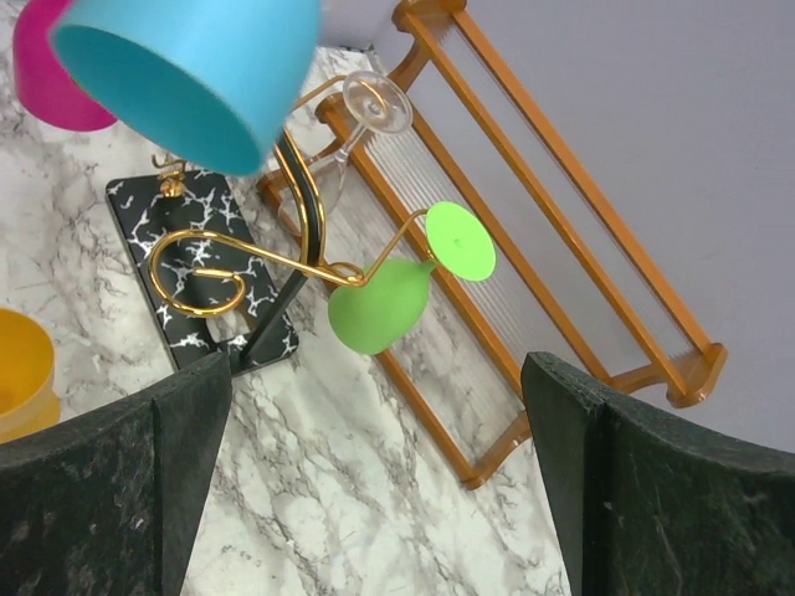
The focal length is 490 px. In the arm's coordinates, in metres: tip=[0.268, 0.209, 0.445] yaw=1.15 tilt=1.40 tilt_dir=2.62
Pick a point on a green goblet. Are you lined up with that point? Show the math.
Green goblet: at (370, 316)
Going straight down, the gripper lands at: (171, 499)
Error right in the image ≈ 0.122 m
Error up in the image ≈ 0.152 m
Image right, in the arm's axes = (cos(yaw), sin(yaw)) = (cos(1.15), sin(1.15)) = (0.408, 0.913)
Image up, in the arm's axes = (-sin(yaw), cos(yaw)) = (-0.913, 0.408)
Move = error right × image right + error up × image up = 0.122 × (0.408, 0.913) + 0.152 × (-0.913, 0.408) = (-0.089, 0.173) m
New position = tip + move = (0.268, 0.209) + (-0.089, 0.173) = (0.179, 0.382) m
Distance to move = √((-0.089)² + 0.173²) = 0.195 m
Lined up (within 0.02 m)? 0.195 ≥ 0.02, so no
